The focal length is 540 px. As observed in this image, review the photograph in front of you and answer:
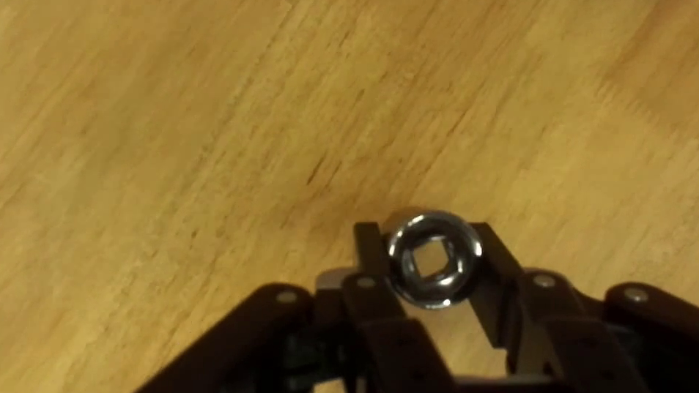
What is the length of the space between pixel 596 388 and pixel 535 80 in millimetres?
132

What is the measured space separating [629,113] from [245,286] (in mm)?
150

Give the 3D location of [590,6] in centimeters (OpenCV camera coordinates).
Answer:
(8.5, -6.8, 19.5)

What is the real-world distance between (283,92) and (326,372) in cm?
10.3

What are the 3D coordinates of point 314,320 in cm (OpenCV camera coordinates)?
(-0.8, 2.8, 11.9)

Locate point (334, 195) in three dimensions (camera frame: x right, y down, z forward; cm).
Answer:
(-0.5, 0.0, 18.9)

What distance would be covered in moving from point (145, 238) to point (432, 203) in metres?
0.101

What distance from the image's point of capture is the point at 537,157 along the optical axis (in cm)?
19.4

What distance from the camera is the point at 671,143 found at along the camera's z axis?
19.7 centimetres

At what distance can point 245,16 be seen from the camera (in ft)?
0.609

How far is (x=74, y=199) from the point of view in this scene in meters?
0.182

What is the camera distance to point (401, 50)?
190 mm

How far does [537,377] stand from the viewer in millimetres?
101

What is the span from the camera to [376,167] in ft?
0.622

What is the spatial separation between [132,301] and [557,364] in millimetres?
142

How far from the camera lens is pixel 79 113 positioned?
18.2 cm

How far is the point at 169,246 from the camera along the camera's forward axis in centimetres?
18.5

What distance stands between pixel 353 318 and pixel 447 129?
99 mm
